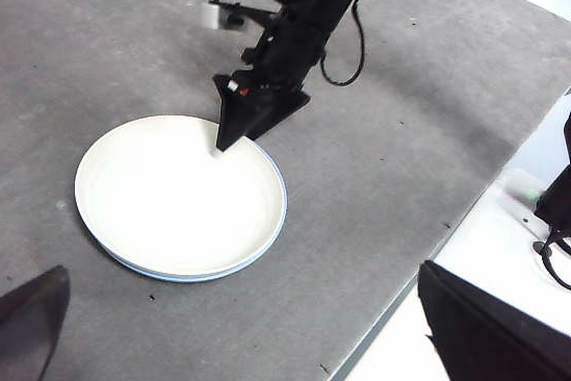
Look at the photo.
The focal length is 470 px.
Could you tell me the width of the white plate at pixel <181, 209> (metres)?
approx. 0.206 m
